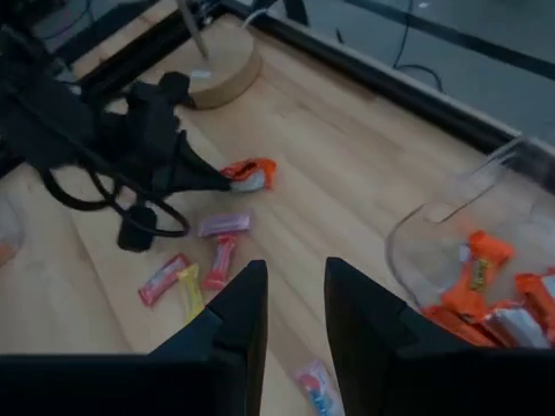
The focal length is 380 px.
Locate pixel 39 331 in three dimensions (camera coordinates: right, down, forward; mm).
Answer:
(-266, 138, 399)

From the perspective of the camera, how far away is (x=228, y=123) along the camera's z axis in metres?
0.50

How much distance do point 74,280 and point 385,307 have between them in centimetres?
44.0

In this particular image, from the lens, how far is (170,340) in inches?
2.45

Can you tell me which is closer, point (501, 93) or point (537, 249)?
point (537, 249)

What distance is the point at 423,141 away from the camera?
0.40 m

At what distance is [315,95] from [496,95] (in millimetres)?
1261

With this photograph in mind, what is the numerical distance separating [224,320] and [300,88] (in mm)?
463

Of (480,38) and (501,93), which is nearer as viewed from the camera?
(501,93)

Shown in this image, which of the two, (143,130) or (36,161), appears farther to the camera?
(143,130)

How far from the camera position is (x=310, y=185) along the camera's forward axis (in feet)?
1.34

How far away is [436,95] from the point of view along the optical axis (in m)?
0.41

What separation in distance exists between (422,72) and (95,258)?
1561mm

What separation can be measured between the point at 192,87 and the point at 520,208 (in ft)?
1.31

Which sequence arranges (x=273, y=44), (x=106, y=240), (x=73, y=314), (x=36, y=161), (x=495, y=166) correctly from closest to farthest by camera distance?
(x=36, y=161) < (x=495, y=166) < (x=73, y=314) < (x=106, y=240) < (x=273, y=44)

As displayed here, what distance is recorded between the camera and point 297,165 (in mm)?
428

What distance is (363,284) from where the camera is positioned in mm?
87

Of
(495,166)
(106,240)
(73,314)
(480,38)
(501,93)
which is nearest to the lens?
(495,166)

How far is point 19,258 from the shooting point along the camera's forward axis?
0.47 meters

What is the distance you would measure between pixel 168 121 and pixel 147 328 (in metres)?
0.20

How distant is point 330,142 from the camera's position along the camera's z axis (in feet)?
1.42

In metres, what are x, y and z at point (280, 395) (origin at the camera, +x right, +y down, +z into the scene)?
(0.002, 0.154, 0.307)

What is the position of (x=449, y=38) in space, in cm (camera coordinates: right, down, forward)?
(73.5, -72.9, 166.8)
